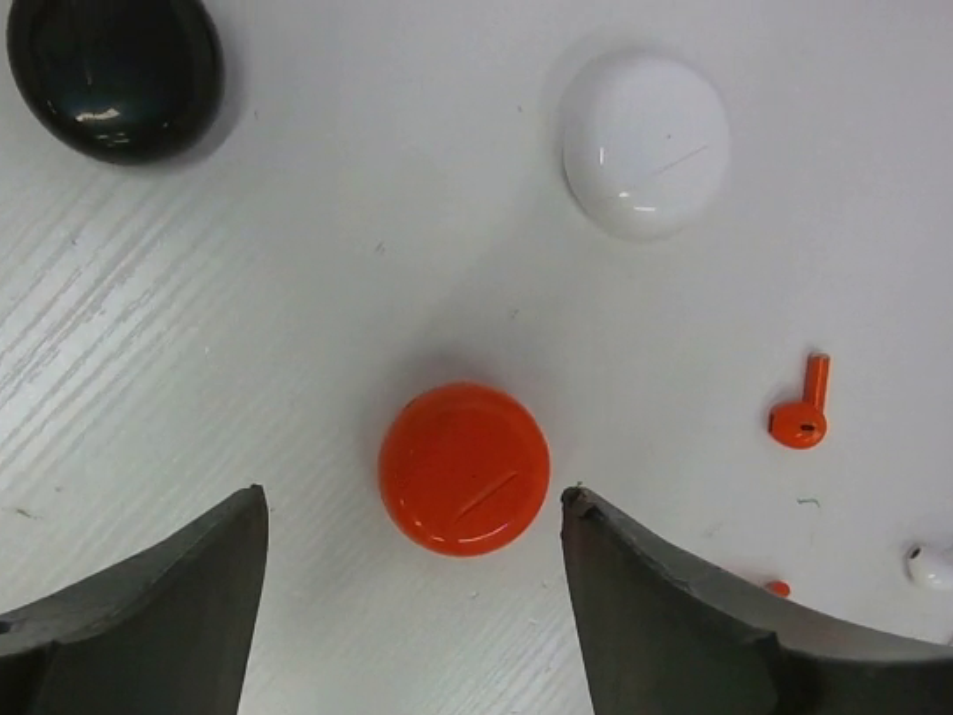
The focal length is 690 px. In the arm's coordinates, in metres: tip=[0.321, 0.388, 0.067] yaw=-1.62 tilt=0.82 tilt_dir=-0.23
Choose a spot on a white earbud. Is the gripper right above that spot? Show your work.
White earbud: at (936, 570)
Where the gripper would land: (388, 475)
Offset right in the image ≈ 0.192 m
Offset up in the image ≈ -0.041 m
Image right, in the arm's axes = (cos(yaw), sin(yaw)) = (cos(-1.62), sin(-1.62)) = (-0.049, -0.999)
Image up, in the arm's axes = (-sin(yaw), cos(yaw)) = (0.999, -0.049)
Move = offset right × image right + offset up × image up = 0.192 × (-0.049, -0.999) + (-0.041) × (0.999, -0.049) = (-0.050, -0.190) m
New position = tip + move = (0.321, 0.388) + (-0.050, -0.190) = (0.271, 0.198) m
Length of the move = √((-0.050)² + (-0.190)²) = 0.196 m
Lined up (within 0.02 m)? 0.196 ≥ 0.02, so no
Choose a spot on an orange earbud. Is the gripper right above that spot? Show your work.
Orange earbud: at (799, 426)
Where the gripper would land: (388, 475)
Offset right in the image ≈ 0.133 m
Offset up in the image ≈ 0.011 m
Image right, in the arm's axes = (cos(yaw), sin(yaw)) = (cos(-1.62), sin(-1.62)) = (-0.049, -0.999)
Image up, in the arm's axes = (-sin(yaw), cos(yaw)) = (0.999, -0.049)
Move = offset right × image right + offset up × image up = 0.133 × (-0.049, -0.999) + 0.011 × (0.999, -0.049) = (0.004, -0.133) m
New position = tip + move = (0.321, 0.388) + (0.004, -0.133) = (0.325, 0.255) m
Length of the move = √(0.004² + (-0.133)²) = 0.133 m
Lined up (within 0.02 m)? 0.133 ≥ 0.02, so no
